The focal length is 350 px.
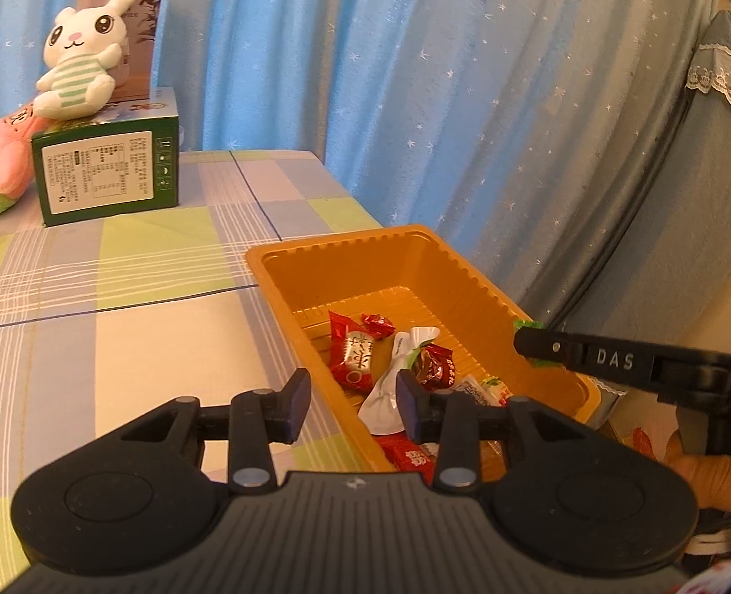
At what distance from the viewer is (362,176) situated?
84.6 centimetres

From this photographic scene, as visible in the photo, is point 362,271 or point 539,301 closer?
point 362,271

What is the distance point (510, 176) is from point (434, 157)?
25.9 cm

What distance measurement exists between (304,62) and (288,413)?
0.706 m

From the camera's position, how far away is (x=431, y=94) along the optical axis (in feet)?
2.202

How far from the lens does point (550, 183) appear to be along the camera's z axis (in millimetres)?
875

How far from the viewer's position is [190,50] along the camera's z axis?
0.464m

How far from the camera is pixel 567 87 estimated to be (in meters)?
0.700

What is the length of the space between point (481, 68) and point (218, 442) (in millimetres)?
858

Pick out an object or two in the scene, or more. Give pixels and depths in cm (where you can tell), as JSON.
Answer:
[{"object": "checked table", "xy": [128, 294], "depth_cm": 29.0}, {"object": "plush rabbit", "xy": [81, 59]}, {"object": "green box", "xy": [104, 173], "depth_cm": 32.7}]

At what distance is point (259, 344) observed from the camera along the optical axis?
29.7cm

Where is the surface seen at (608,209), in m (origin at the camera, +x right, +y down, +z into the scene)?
(0.804, -0.283, 0.937)

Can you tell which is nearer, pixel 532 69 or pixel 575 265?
pixel 532 69

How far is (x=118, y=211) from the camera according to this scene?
1.208ft

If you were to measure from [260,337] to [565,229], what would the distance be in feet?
3.172

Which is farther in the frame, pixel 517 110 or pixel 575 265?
pixel 575 265

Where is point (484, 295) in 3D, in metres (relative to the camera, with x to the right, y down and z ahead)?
(0.119, -0.001, 0.338)

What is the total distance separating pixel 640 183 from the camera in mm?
843
